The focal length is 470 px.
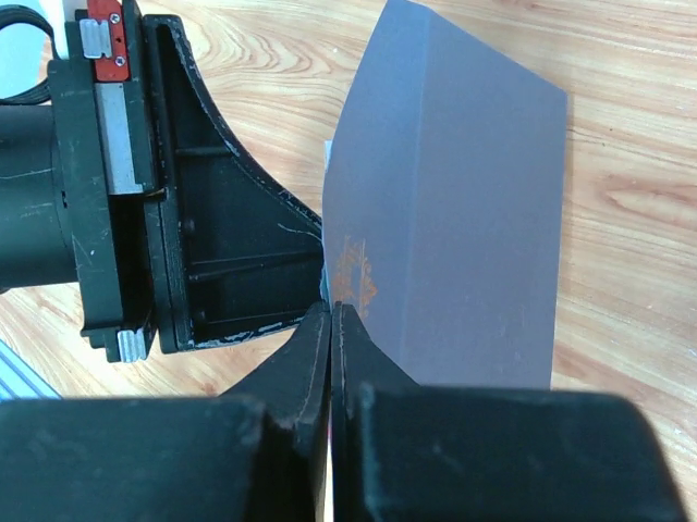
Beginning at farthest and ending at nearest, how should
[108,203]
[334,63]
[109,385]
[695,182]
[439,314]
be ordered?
[109,385], [334,63], [695,182], [439,314], [108,203]

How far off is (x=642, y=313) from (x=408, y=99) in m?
0.166

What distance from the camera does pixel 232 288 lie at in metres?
0.158

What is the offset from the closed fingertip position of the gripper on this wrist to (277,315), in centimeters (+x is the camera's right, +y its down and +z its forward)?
(-1.4, 0.2, 1.6)

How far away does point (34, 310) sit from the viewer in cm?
50.0

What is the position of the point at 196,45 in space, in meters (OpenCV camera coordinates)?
(-0.126, -0.179, 0.379)

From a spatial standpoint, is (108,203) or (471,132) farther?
(471,132)

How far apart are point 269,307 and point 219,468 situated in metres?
0.136

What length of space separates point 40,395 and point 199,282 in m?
0.502

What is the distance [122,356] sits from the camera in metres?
0.123

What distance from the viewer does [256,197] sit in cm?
15.5

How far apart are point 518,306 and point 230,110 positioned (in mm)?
263

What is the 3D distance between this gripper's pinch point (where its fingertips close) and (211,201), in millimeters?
49

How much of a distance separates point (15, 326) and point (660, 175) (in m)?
0.620

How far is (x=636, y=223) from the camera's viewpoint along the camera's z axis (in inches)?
9.55

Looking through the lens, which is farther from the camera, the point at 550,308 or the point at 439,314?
the point at 550,308

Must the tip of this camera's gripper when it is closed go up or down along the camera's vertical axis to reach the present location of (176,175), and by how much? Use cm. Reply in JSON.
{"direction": "up", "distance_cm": 4.3}

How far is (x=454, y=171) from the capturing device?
193 millimetres

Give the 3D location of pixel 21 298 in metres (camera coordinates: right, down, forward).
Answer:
(-0.371, 0.043, 0.511)

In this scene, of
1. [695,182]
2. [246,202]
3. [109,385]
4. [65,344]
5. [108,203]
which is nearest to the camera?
[108,203]

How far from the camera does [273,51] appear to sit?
1.125 feet

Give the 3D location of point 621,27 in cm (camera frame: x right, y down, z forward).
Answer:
(14.0, -12.0, 24.3)

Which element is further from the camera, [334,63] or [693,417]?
[334,63]

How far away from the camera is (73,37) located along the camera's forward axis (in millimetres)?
111

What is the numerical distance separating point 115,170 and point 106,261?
2.4cm

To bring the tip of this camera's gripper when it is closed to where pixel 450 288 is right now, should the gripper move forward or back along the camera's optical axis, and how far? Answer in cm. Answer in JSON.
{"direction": "forward", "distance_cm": 4.1}

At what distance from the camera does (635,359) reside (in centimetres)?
24.4
